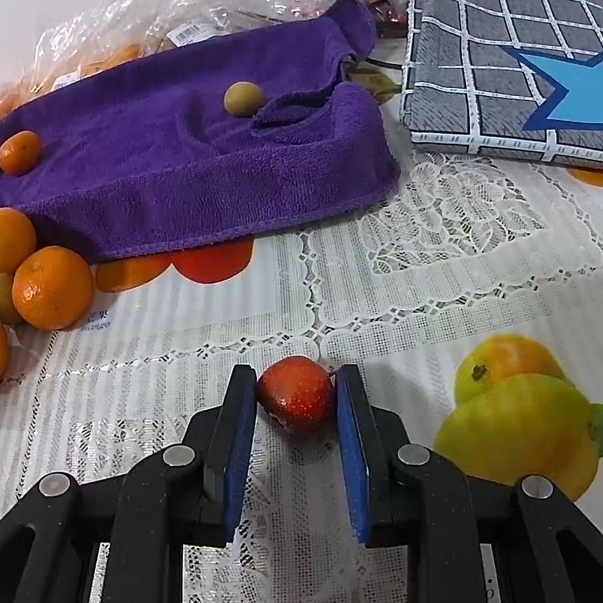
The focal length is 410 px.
[request] Suppose a straight sweep across the picture passes the yellow fruit at pixel 529,425 and then the small red fruit at pixel 296,386. Does it end on the left or right side? Answer in JSON.
[reply] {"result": "left"}
[request] Moving a pointer leftward across the image, is the yellow fruit at pixel 529,425 reached after the small red fruit at pixel 296,386? Answer in JSON.
[reply] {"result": "no"}
